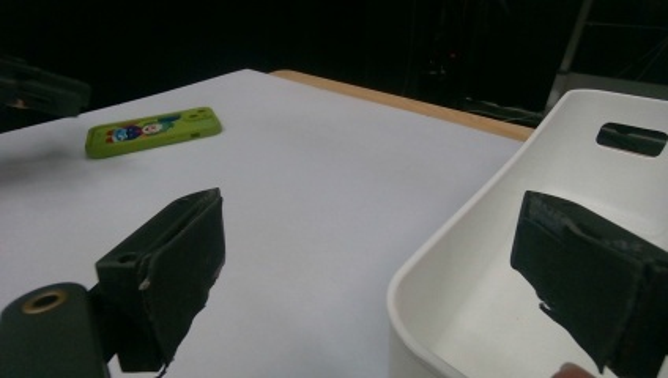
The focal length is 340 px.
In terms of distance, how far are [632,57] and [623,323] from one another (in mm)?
1941

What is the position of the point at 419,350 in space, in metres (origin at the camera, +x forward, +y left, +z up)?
(0.091, -0.023, -0.044)

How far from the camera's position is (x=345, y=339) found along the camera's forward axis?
0.198m

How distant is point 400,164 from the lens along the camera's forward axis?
0.362m

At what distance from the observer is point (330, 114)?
48.0 centimetres

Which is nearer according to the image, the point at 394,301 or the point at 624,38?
the point at 394,301

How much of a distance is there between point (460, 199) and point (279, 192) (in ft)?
0.545

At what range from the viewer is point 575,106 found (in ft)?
0.867

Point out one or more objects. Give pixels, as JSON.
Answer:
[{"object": "tray", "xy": [490, 260]}]

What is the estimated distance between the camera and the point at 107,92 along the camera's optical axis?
1011 mm

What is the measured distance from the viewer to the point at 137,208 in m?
0.305

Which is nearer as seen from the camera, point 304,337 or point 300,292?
point 304,337

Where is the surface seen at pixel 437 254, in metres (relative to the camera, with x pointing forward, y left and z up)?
(0.129, -0.039, -0.025)

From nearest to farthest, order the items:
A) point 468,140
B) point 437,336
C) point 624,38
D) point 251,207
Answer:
point 437,336 < point 251,207 < point 468,140 < point 624,38

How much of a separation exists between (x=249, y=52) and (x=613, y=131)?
1859 mm

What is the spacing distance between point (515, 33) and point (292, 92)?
1.776 m

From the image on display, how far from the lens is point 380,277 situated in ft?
0.771

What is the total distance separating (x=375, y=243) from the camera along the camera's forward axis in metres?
0.263
